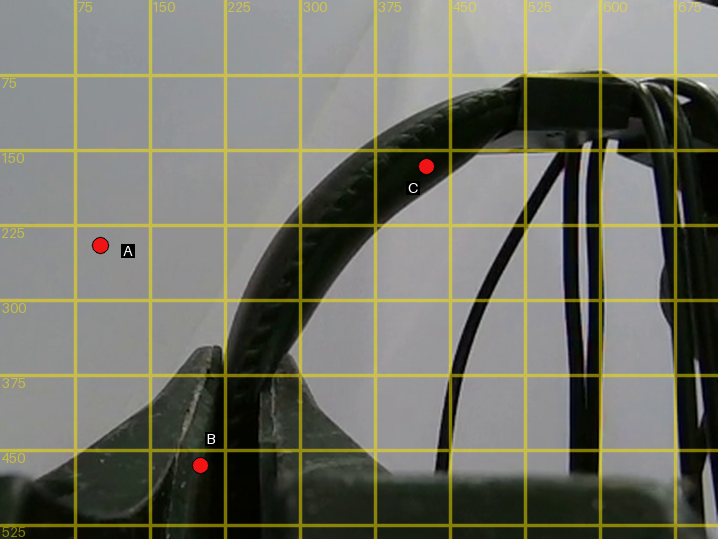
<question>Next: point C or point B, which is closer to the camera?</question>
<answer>Between point B and point C, the nearer to the camera turns out to be point B.</answer>
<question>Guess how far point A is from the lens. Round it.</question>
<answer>The picture puts point A at a depth of 68 cm.</answer>
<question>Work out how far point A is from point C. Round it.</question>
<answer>The 3D distance between point A and point C comes to 62 cm.</answer>
